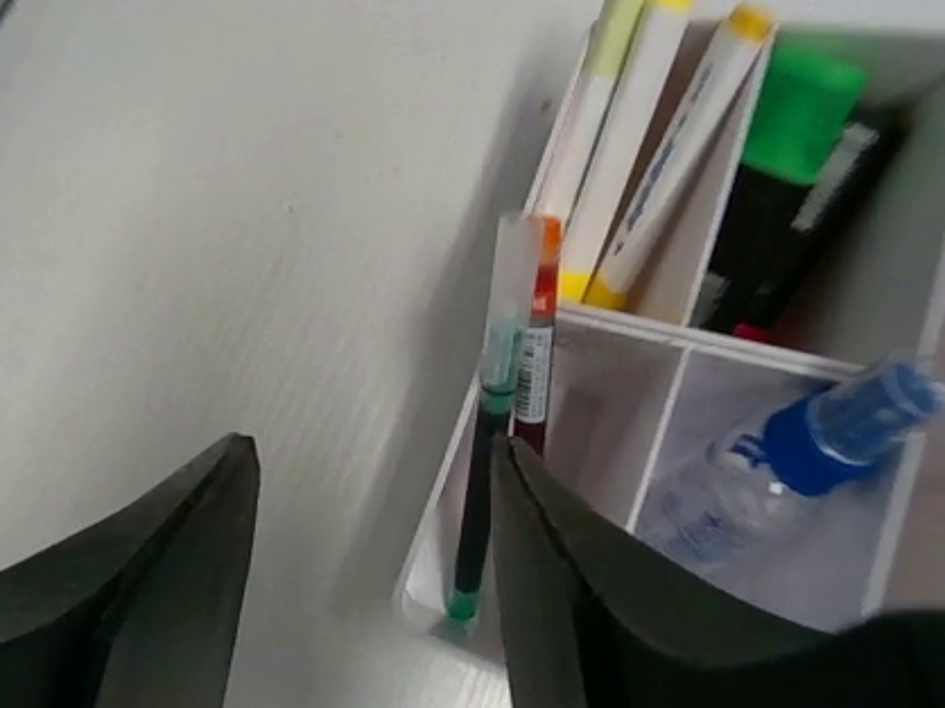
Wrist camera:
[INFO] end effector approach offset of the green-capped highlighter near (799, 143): 4.8 inches
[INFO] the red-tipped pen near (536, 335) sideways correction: right by 1.6 inches
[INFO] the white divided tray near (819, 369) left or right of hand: right
